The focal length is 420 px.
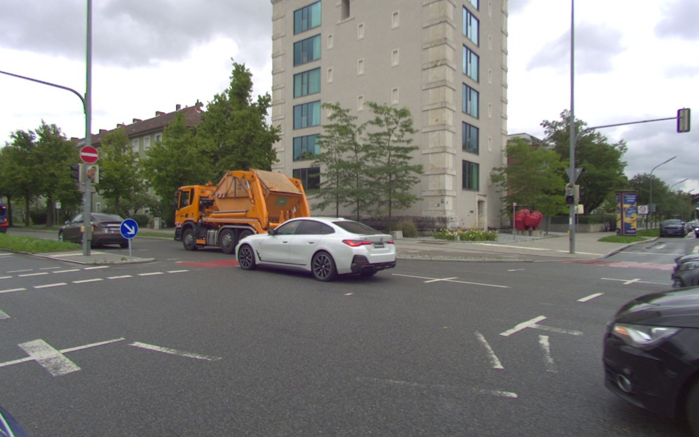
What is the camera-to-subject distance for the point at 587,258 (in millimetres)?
18612

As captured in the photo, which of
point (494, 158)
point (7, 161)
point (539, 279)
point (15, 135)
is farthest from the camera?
point (7, 161)

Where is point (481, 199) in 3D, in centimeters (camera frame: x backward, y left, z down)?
(-3409, -1052, -152)

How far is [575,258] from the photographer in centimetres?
1821

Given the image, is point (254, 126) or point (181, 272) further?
point (254, 126)

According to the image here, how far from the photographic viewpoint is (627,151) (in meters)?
47.5

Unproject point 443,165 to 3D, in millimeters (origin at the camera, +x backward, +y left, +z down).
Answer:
(-29112, -6454, -3571)

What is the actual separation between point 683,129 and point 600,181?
32.2m

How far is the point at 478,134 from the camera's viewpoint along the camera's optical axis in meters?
33.9

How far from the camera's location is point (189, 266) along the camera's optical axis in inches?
482

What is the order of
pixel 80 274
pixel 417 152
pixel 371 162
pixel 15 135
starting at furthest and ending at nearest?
pixel 15 135 > pixel 371 162 > pixel 417 152 > pixel 80 274

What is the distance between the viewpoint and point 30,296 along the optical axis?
24.7 ft

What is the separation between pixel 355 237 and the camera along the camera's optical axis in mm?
9128

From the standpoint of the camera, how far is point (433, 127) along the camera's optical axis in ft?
97.0

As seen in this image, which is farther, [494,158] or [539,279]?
[494,158]

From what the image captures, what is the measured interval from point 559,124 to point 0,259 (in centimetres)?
5342

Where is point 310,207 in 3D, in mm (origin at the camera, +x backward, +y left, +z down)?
(-17112, 1563, -422)

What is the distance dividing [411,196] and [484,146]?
12595 mm

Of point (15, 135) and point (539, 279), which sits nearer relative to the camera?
point (539, 279)

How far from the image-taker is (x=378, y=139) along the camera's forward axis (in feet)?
89.0

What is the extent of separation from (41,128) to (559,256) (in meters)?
54.8

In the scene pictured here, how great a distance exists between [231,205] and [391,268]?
34.6 feet

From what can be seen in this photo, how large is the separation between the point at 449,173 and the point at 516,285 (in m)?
20.5
